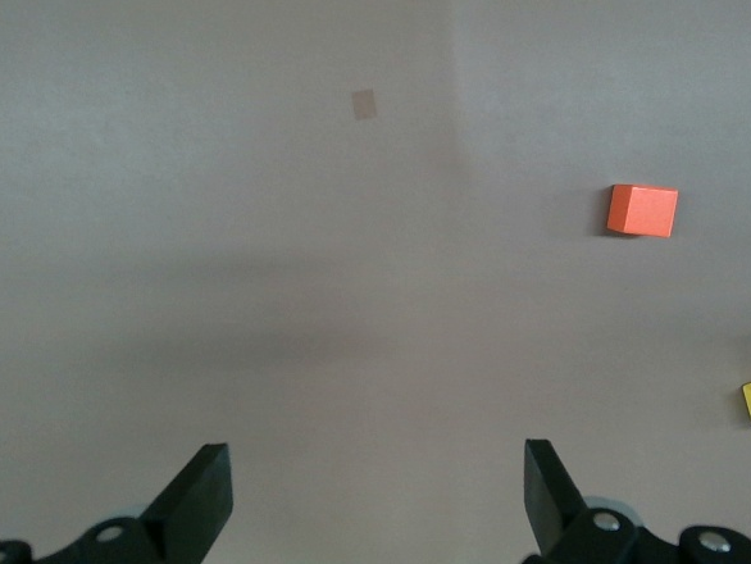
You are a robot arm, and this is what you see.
in-hand camera vertical offset from the gripper's centerline to the red block at 642,210:
84mm up
fingertip-to-red block at 642,210 lateral offset:
243mm right
forward distance from the fingertips along the gripper's axis to the red block at 642,210:
345mm
